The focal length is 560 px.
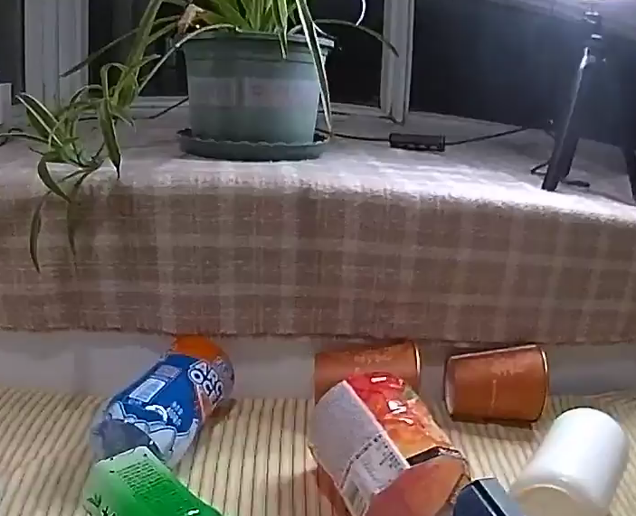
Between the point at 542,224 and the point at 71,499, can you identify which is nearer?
the point at 71,499

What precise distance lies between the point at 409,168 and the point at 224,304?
0.221 m

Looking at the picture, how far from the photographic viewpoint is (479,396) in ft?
1.477

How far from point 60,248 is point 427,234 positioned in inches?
11.47

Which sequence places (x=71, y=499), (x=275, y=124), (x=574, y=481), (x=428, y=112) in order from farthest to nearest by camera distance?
1. (x=428, y=112)
2. (x=275, y=124)
3. (x=71, y=499)
4. (x=574, y=481)

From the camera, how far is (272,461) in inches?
15.62

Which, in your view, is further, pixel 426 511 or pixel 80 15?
pixel 80 15

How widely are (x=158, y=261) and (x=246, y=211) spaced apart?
0.259 feet

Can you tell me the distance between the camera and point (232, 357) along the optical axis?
45.8 centimetres

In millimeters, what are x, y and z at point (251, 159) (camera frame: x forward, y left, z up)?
(486, 57, 88)

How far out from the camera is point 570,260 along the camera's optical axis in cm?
47.0

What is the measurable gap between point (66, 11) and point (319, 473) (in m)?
1.020

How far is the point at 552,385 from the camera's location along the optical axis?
1.679ft

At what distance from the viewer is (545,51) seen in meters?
1.196

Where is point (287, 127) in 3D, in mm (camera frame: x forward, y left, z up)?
(507, 26, 121)

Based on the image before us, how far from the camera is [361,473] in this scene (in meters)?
0.310

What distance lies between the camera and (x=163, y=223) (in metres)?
0.412

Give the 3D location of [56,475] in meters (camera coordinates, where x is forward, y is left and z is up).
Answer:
(0.343, 0.184, -0.155)

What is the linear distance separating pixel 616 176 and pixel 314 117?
466 millimetres

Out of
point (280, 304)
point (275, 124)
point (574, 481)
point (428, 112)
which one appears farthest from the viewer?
point (428, 112)

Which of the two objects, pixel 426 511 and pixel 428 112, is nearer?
pixel 426 511

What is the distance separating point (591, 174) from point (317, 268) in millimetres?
449

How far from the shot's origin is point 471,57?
1175 mm
